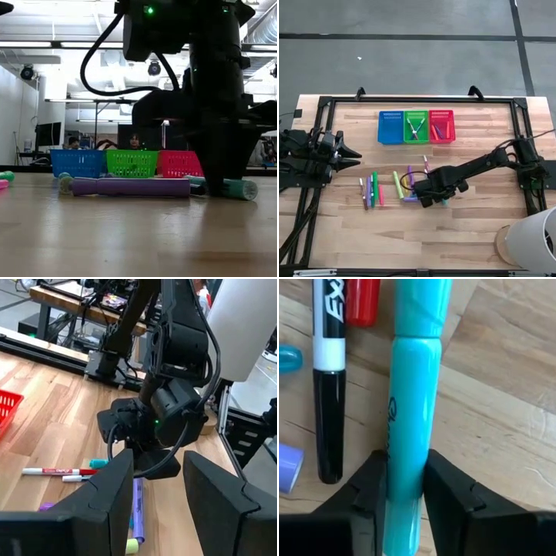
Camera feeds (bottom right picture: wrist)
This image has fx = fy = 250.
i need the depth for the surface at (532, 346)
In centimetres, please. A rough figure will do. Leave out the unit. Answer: 9
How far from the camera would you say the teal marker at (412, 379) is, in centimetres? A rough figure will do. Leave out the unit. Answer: 8
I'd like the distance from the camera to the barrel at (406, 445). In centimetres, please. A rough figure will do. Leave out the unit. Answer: 9
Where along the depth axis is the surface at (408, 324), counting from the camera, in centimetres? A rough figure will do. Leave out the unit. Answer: 8
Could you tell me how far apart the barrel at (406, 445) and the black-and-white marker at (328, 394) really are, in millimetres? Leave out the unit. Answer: 31
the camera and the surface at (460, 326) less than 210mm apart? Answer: yes
